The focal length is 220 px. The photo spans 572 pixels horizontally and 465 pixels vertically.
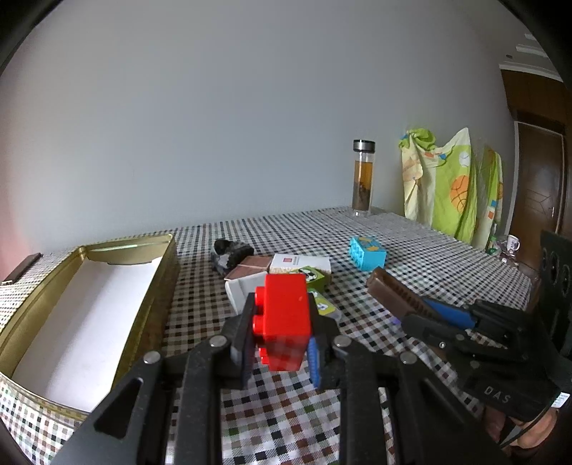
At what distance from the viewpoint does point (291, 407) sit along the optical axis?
4.77 inches

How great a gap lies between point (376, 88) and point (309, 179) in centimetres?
41.9

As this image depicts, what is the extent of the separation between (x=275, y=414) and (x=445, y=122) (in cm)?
125.1

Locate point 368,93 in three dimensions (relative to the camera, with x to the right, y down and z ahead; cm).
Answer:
(28.5, -48.4, 54.0)

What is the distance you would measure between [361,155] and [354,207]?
148mm

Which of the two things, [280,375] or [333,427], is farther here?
[280,375]

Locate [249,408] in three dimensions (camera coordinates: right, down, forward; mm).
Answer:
(-21, 115, 120)

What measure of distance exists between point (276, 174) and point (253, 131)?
0.412 feet

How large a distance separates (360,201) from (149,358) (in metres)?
0.60

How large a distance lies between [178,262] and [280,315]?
26.3 centimetres

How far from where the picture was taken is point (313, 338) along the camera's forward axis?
3.18 inches

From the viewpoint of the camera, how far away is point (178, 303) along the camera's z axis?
230 mm

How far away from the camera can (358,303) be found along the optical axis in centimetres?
23.1

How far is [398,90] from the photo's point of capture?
571mm

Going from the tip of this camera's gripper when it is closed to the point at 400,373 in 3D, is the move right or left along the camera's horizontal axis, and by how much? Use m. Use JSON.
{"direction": "right", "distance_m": 0.042}

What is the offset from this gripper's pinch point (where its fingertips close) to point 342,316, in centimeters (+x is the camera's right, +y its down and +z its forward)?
(6.6, 4.1, 8.2)

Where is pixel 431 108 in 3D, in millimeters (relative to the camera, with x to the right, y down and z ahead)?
(676, -604, 658)

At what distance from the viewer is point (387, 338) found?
179 mm

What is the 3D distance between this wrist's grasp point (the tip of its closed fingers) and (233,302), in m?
0.09

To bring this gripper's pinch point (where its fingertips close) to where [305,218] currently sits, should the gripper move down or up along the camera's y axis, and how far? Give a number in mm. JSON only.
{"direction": "up", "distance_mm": 98}

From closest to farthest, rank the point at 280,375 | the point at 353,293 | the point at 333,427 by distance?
the point at 333,427, the point at 280,375, the point at 353,293

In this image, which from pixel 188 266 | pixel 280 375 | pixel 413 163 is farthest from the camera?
pixel 413 163

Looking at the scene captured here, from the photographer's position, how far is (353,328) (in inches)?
7.68

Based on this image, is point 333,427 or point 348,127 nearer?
point 333,427

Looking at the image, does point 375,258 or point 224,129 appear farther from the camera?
point 224,129

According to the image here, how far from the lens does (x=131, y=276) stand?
0.27 meters

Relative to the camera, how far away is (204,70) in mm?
372
